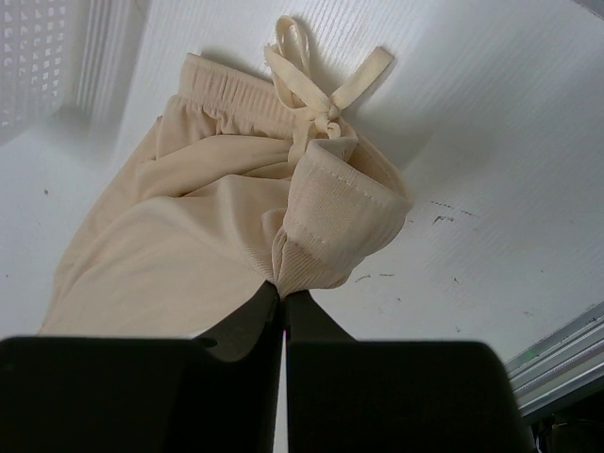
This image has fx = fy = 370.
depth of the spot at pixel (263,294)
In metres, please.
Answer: 0.110 metres.
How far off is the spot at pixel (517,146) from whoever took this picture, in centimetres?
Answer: 24.0 centimetres.
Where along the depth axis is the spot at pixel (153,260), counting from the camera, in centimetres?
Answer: 34.8 centimetres.
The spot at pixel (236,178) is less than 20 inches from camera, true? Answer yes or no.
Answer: Yes.
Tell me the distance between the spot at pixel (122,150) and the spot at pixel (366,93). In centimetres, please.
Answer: 24.2 centimetres.
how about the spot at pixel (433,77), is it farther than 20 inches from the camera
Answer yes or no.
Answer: No.
